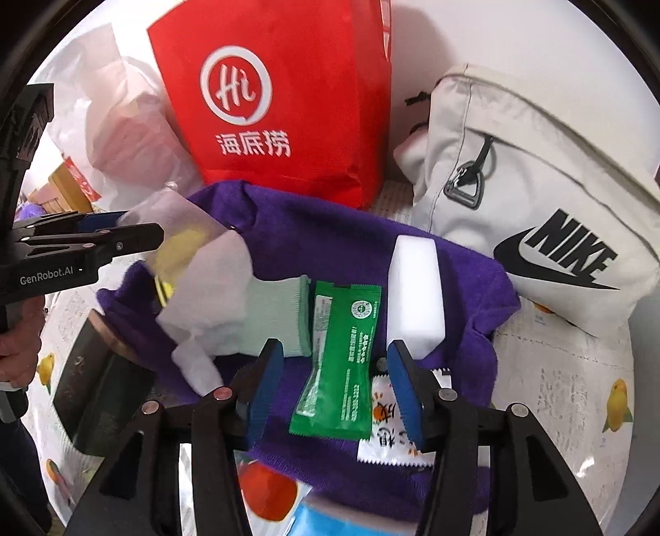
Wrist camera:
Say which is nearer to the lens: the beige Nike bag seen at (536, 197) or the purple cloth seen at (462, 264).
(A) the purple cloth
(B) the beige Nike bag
B
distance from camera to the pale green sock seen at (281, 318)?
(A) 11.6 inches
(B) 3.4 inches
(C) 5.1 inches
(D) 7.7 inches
D
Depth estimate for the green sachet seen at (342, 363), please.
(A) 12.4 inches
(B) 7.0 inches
B
